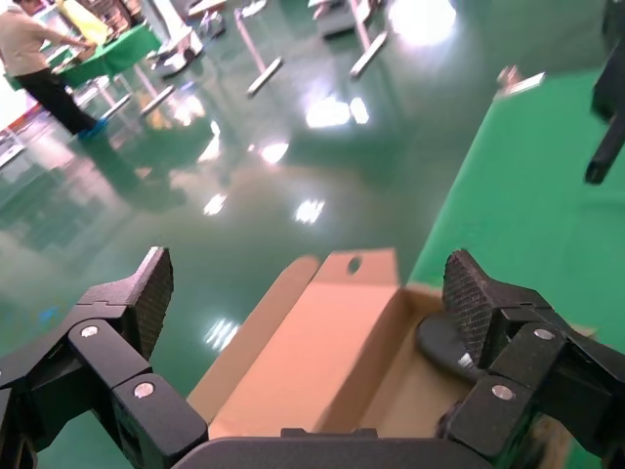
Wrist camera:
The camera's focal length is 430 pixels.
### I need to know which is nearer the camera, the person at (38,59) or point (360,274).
point (360,274)

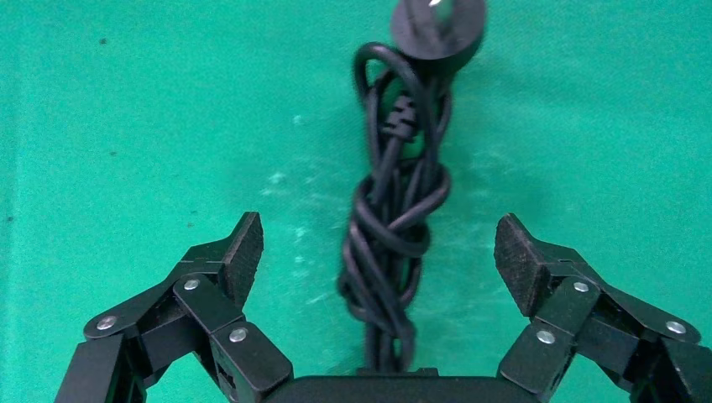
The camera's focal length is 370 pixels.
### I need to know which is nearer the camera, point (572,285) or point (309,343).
point (572,285)

